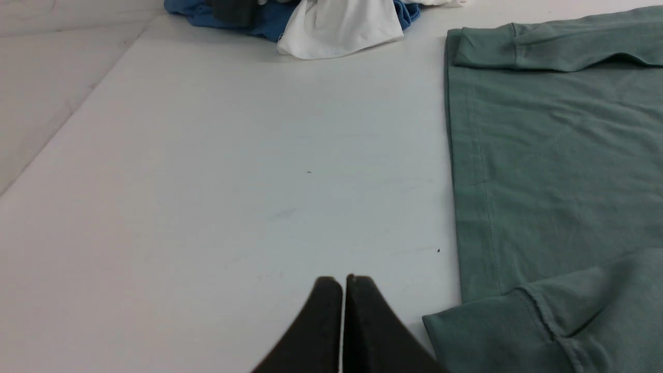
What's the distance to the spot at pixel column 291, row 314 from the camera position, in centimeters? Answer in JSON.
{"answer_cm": 27.0}

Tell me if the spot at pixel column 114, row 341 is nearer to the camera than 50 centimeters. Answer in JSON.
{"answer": true}

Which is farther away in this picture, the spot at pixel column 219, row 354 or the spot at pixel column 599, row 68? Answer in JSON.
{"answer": "spot at pixel column 599, row 68"}

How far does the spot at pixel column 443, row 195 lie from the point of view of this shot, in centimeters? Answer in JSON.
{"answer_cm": 33.4}

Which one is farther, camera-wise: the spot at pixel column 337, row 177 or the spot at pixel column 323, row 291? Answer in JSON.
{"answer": "spot at pixel column 337, row 177"}

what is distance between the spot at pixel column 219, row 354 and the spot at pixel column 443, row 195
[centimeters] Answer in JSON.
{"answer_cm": 18.2}

